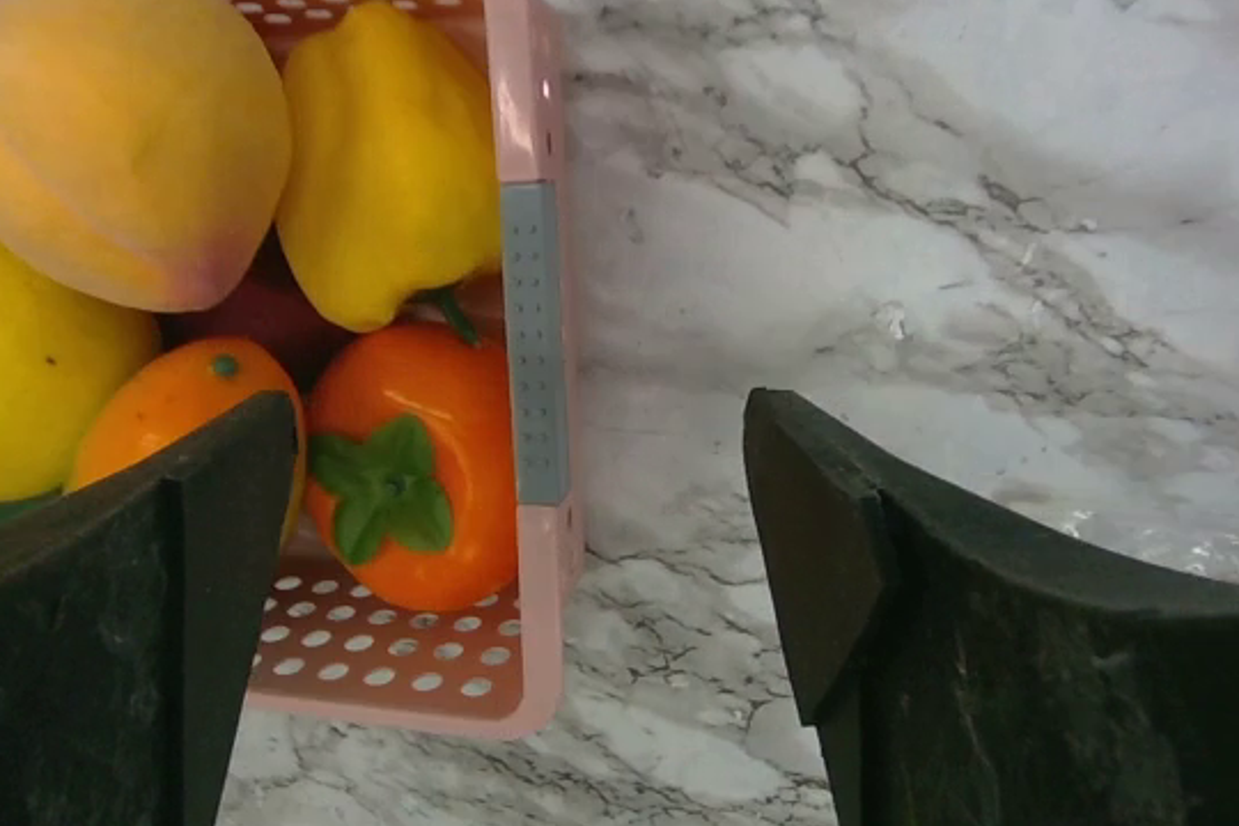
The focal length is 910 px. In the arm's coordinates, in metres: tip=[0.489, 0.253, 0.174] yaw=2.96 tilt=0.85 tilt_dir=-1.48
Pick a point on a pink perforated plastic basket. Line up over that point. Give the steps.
Pink perforated plastic basket: pixel (531, 313)
Where the gripper would land: (666, 315)
Error right in the picture ≈ -0.019 m
Error up in the picture ≈ 0.008 m
Picture right, in the arm's axes = (cos(yaw), sin(yaw)) = (cos(2.96), sin(2.96)) = (-0.984, 0.181)
Picture up, in the arm's axes = (-sin(yaw), cos(yaw)) = (-0.181, -0.984)
Move = error right * picture right + error up * picture up = -0.019 * (-0.984, 0.181) + 0.008 * (-0.181, -0.984) = (0.017, -0.011) m
Goal = tip + move = (0.489, 0.253) + (0.017, -0.011) = (0.506, 0.242) m
Distance to move = sqrt(0.017^2 + (-0.011)^2) = 0.02025 m
Lined up before moving (within 0.02 m)? 0.02025 >= 0.02, so no
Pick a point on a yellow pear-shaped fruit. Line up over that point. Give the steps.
Yellow pear-shaped fruit: pixel (393, 152)
Where the gripper would land: (666, 315)
Error right in the picture ≈ -0.060 m
Error up in the picture ≈ 0.048 m
Picture right, in the arm's axes = (cos(yaw), sin(yaw)) = (cos(2.96), sin(2.96)) = (-0.984, 0.181)
Picture up, in the arm's axes = (-sin(yaw), cos(yaw)) = (-0.181, -0.984)
Move = error right * picture right + error up * picture up = -0.060 * (-0.984, 0.181) + 0.048 * (-0.181, -0.984) = (0.050, -0.058) m
Goal = tip + move = (0.489, 0.253) + (0.050, -0.058) = (0.539, 0.195) m
Distance to move = sqrt(0.050^2 + (-0.058)^2) = 0.077 m
Lined up before moving (within 0.02 m)? 0.077 >= 0.02, so no
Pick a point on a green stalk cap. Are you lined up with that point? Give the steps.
Green stalk cap: pixel (414, 462)
Where the gripper would land: (666, 315)
Error right in the picture ≈ -0.062 m
Error up in the picture ≈ -0.038 m
Picture right, in the arm's axes = (cos(yaw), sin(yaw)) = (cos(2.96), sin(2.96)) = (-0.984, 0.181)
Picture up, in the arm's axes = (-sin(yaw), cos(yaw)) = (-0.181, -0.984)
Move = error right * picture right + error up * picture up = -0.062 * (-0.984, 0.181) + (-0.038) * (-0.181, -0.984) = (0.068, 0.026) m
Goal = tip + move = (0.489, 0.253) + (0.068, 0.026) = (0.557, 0.279) m
Distance to move = sqrt(0.068^2 + 0.026^2) = 0.073 m
Lined up (within 0.02 m)? 0.073 >= 0.02, so no
